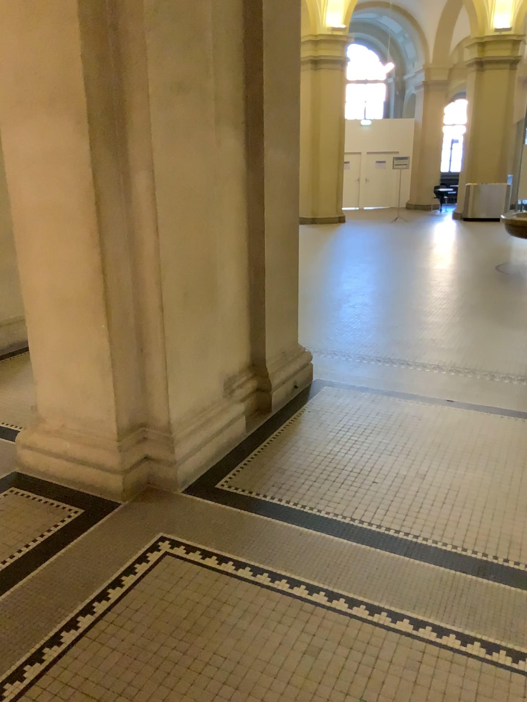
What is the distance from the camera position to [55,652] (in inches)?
75.6

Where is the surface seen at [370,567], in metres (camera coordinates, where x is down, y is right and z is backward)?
(0.89, 0.43, -2.30)

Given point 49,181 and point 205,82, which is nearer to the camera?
point 49,181

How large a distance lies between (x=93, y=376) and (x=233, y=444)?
926mm

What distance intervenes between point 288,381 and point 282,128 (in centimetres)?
161

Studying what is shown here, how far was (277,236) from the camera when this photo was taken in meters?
3.71

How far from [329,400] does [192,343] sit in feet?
4.24

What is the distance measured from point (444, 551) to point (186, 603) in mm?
1064

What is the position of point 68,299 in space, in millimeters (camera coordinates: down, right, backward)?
(-211, -921, -2762)

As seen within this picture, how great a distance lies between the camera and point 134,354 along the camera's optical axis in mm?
2838

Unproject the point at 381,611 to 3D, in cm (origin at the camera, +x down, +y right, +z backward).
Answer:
(96, 43, -208)

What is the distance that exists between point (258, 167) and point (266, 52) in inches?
25.1

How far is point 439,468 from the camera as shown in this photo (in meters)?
3.04

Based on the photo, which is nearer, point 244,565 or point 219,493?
point 244,565

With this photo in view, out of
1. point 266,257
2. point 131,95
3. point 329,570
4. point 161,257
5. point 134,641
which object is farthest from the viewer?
point 266,257

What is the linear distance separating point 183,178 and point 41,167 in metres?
0.64

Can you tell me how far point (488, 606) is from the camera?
6.86 ft

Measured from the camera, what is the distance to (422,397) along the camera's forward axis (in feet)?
13.1

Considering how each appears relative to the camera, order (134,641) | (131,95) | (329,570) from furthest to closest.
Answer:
(131,95) > (329,570) > (134,641)

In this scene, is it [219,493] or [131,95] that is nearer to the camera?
[131,95]

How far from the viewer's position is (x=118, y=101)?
2.47m

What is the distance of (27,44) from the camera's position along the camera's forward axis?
8.01ft

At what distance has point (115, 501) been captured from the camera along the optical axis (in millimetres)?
2785
